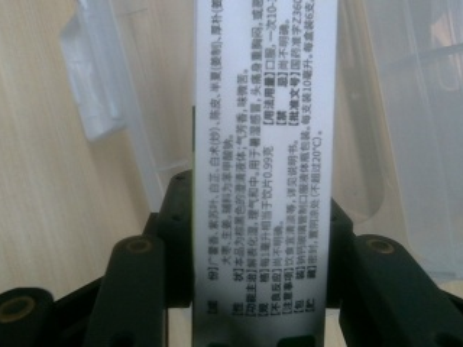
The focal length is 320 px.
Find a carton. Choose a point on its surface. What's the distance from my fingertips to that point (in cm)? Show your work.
Where the fingertips would meet: pixel (235, 191), depth ≈ 11.2 cm
Carton: pixel (266, 158), depth ≈ 6.7 cm
Forward = object depth − fingertip depth = 6.7 − 11.2 = -4.5 cm
Right of the fingertips ≈ 0.3 cm
Down from the fingertips ≈ -1.0 cm
Distance = √(forward² + right² + down²) = √((-4.5)² + 0.3² + (-1.0)²) = 4.6 cm
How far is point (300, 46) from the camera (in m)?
0.07
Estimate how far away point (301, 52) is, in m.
0.07
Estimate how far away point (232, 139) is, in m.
0.07
